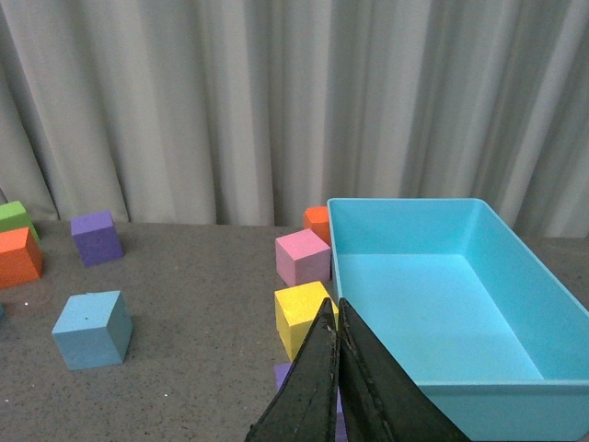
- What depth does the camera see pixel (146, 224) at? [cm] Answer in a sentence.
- The depth of pixel (146, 224) is 70.0cm.
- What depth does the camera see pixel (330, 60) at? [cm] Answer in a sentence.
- The depth of pixel (330, 60) is 56.1cm.
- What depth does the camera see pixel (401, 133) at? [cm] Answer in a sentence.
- The depth of pixel (401, 133) is 60.6cm.
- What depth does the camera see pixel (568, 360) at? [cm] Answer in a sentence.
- The depth of pixel (568, 360) is 36.9cm.
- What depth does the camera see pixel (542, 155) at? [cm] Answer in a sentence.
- The depth of pixel (542, 155) is 63.4cm.
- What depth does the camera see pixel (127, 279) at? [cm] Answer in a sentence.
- The depth of pixel (127, 279) is 55.6cm.
